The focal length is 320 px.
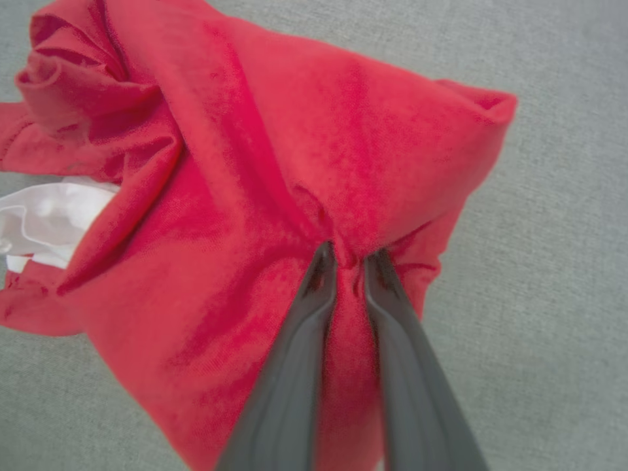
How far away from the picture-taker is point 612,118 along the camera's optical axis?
176mm

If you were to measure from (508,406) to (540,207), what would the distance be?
108mm

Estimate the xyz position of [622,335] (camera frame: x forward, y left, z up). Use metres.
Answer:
(0.155, -0.169, -0.056)

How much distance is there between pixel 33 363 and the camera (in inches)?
6.69

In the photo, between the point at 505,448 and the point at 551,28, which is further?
the point at 551,28

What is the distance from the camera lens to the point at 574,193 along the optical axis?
0.166 m

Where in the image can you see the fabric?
(257, 195)

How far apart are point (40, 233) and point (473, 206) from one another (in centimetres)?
20.3

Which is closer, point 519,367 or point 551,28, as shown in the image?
point 519,367

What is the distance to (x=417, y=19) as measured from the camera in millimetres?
187

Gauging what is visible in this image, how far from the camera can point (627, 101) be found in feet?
0.584

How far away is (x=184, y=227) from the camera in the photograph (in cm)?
12.9

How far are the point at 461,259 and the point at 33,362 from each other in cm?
22.5

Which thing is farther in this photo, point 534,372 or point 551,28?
point 551,28

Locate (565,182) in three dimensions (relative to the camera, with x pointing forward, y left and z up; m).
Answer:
(0.167, -0.144, 0.030)

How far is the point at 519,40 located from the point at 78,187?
0.256m

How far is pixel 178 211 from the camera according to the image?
0.131 meters

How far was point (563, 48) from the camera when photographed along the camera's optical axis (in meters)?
0.184
